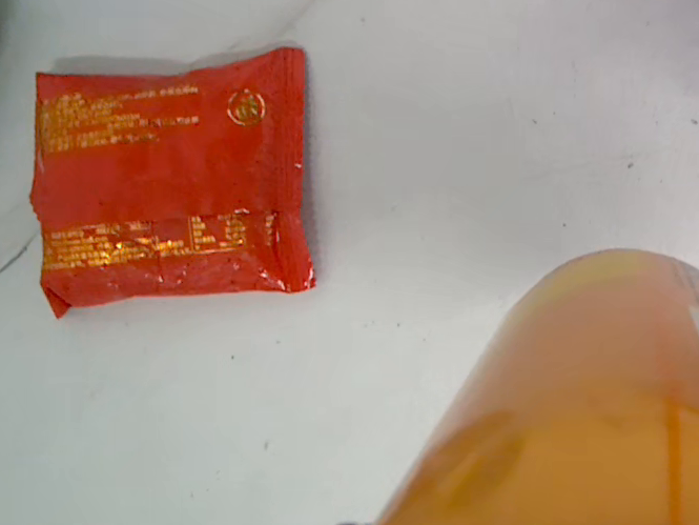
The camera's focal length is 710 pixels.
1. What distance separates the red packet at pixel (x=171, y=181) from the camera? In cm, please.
27.7
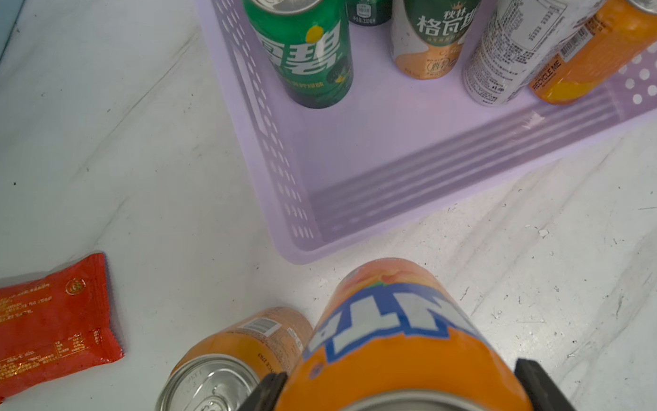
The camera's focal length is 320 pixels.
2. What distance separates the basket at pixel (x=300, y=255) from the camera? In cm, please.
20.2
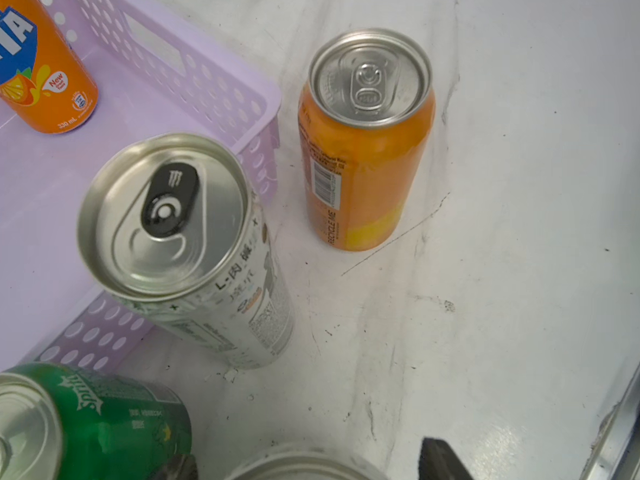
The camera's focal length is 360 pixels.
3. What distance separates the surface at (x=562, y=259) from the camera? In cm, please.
24.7
